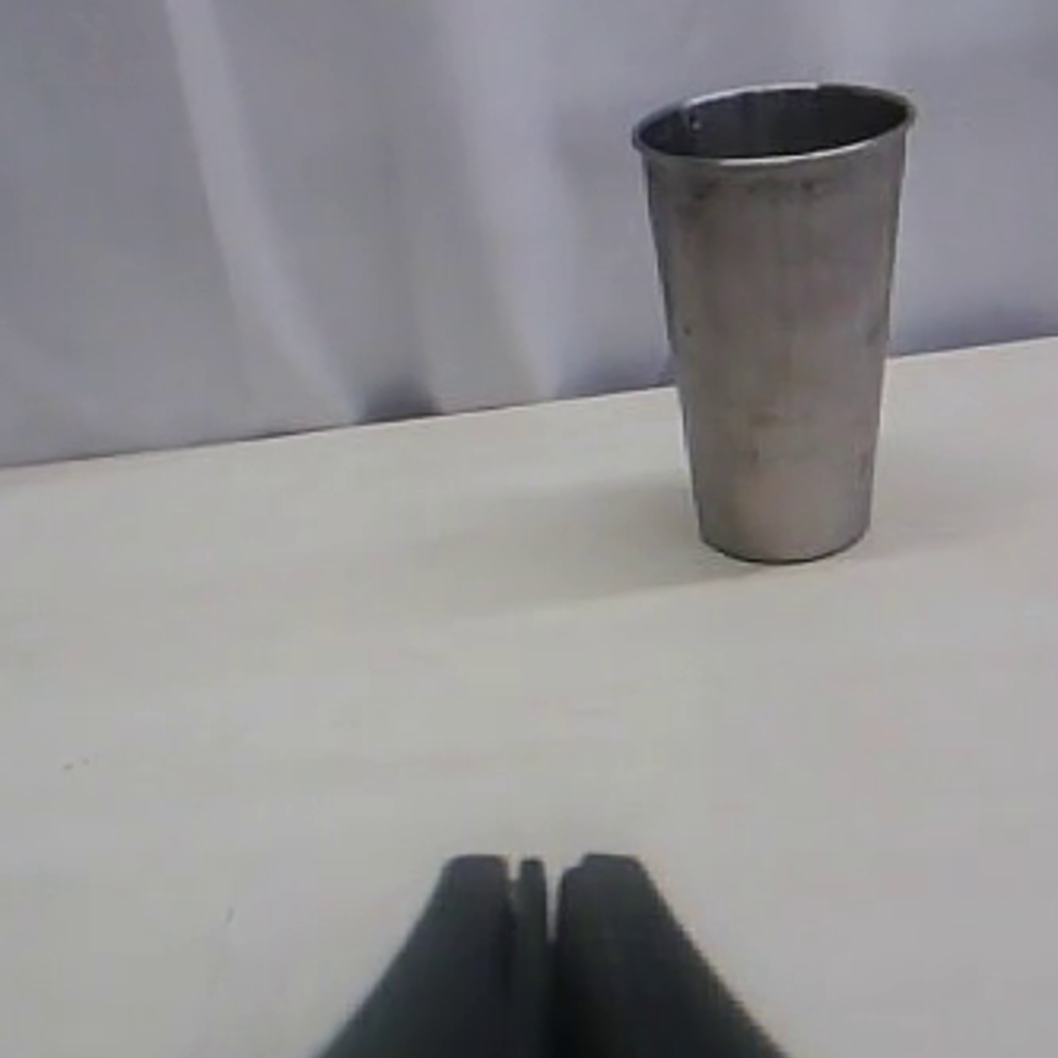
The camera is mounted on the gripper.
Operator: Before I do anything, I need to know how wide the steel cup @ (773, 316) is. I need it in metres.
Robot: It's about 0.073 metres across.
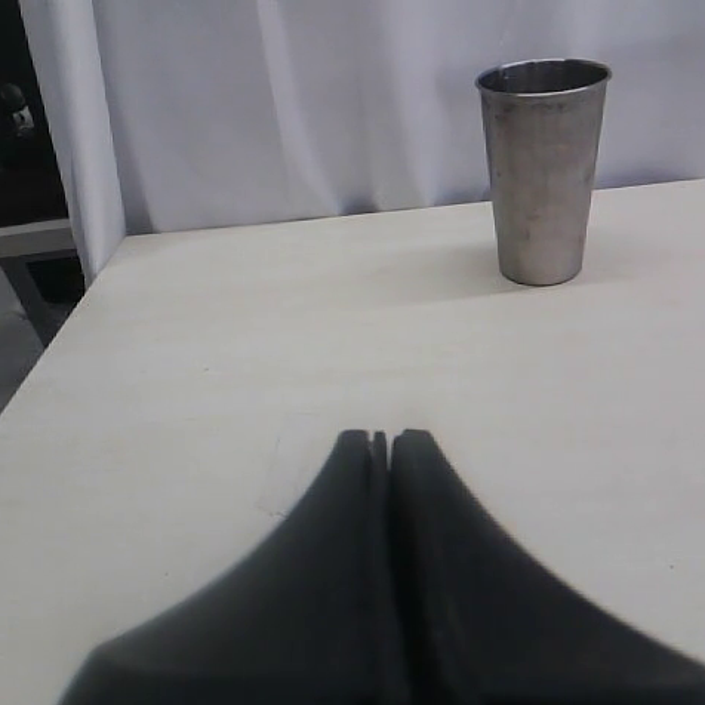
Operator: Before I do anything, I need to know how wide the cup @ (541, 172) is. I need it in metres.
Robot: It's about 0.071 metres across.
